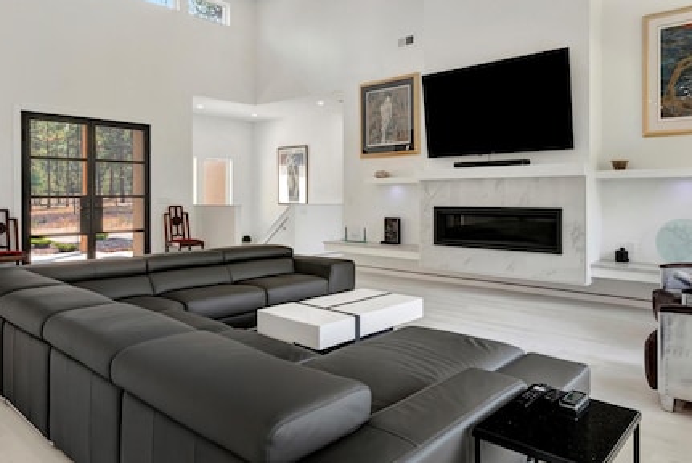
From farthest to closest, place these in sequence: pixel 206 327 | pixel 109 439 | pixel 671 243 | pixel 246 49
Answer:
pixel 246 49 → pixel 671 243 → pixel 206 327 → pixel 109 439

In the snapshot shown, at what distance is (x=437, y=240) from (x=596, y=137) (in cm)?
219

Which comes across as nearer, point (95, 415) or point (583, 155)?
point (95, 415)

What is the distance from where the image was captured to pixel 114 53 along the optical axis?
798cm

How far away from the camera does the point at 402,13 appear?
736 centimetres

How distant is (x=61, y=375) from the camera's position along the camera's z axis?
233cm

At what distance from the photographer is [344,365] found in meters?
2.32

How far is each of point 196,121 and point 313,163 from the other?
273 centimetres

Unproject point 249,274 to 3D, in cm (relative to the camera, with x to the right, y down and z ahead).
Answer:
(-87, 38, 478)

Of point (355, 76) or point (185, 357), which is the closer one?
point (185, 357)

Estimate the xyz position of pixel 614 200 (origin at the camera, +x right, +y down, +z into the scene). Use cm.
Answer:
(292, -34, 540)

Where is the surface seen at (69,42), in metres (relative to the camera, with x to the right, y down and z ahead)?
(-3.99, -2.75, 7.49)

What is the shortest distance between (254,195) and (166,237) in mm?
3737

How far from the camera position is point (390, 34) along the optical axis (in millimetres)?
7538

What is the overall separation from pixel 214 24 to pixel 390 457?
9.27 meters

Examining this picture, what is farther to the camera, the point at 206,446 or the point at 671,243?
the point at 671,243

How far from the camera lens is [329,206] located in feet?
32.1

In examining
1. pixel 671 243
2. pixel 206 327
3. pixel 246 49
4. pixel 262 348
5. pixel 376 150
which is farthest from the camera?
pixel 246 49

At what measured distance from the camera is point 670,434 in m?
2.59

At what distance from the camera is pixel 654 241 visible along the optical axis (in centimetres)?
516

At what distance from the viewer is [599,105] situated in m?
5.38

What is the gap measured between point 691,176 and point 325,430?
484 centimetres

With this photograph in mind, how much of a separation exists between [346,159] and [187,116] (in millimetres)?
2942
